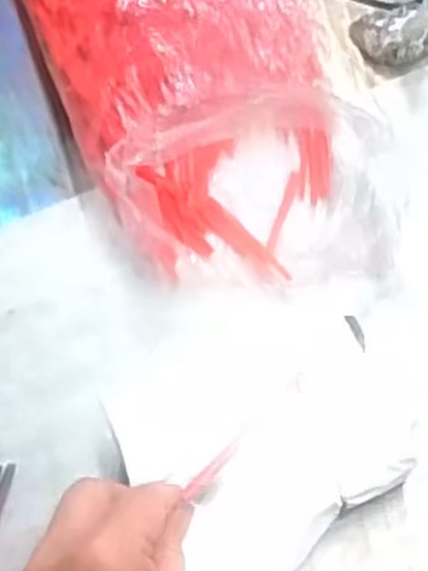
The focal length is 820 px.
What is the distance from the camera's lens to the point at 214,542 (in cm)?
34.9

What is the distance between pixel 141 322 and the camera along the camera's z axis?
444 mm

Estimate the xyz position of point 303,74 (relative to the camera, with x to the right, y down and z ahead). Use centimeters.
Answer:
(4.8, -10.9, 45.2)

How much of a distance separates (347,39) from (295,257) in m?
0.162

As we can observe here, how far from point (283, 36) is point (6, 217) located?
18.1 cm

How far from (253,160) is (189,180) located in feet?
0.135

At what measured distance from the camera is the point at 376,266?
0.449 m

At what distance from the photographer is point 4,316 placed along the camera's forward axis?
44.9 centimetres

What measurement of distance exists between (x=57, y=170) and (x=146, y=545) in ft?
0.877

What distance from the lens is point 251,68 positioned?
0.451 metres

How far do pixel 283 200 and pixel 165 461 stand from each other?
17.1cm

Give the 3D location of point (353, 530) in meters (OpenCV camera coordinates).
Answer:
(0.067, 0.118, 0.382)

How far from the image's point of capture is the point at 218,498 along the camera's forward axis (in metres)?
0.357

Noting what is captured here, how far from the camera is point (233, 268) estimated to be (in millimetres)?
448

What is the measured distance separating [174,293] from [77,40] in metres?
0.153

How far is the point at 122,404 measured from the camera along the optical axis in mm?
420

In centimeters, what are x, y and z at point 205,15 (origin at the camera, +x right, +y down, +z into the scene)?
(-0.3, -14.1, 46.2)

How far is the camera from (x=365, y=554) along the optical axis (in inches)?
14.71
